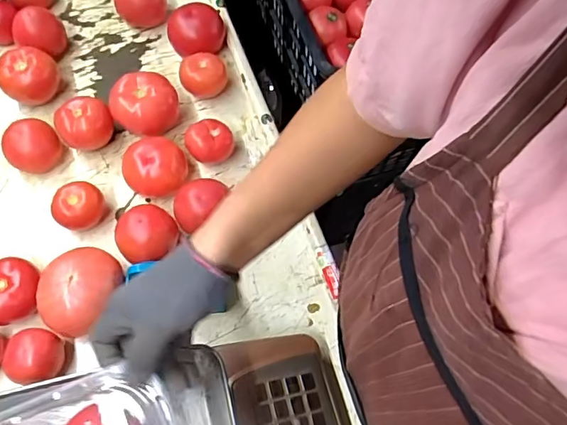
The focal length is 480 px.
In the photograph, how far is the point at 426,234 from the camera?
245mm

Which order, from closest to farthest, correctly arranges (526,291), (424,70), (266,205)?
1. (526,291)
2. (424,70)
3. (266,205)

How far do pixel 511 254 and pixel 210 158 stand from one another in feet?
1.520

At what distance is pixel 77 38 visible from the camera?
0.738m

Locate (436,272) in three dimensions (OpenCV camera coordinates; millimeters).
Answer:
(75, 30, 237)

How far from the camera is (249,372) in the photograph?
1.560ft

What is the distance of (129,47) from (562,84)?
2.214ft

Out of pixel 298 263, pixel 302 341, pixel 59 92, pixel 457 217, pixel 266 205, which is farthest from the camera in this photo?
pixel 59 92

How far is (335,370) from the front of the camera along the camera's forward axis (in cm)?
55.2

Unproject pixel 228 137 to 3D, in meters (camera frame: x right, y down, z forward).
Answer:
(-0.072, -0.097, 0.626)

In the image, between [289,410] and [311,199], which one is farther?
[289,410]

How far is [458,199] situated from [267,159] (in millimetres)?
185

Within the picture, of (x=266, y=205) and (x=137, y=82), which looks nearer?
(x=266, y=205)

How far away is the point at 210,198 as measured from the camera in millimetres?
560

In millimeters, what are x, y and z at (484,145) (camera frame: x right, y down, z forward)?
(92, -31, 220)

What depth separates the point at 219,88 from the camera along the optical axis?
68.6 centimetres

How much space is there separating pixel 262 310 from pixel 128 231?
0.182 metres

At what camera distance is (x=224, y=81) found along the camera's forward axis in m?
0.687

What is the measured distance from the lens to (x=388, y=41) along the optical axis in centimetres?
29.9

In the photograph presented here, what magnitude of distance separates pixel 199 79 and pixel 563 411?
583 mm

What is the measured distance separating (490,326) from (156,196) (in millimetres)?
492

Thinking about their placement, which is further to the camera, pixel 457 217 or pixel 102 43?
pixel 102 43

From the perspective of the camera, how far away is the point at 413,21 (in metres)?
0.272
